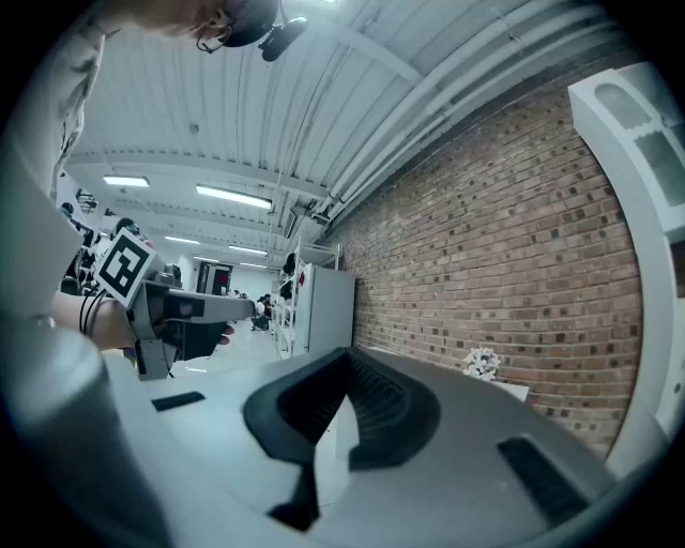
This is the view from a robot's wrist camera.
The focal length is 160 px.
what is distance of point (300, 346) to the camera 5.1 ft
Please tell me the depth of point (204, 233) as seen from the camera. 13.4 ft
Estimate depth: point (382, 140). 4.2 ft
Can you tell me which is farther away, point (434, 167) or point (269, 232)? point (269, 232)
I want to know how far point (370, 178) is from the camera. 5.5 ft
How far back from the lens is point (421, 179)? 4.1 ft
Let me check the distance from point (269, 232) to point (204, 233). 8.4 ft
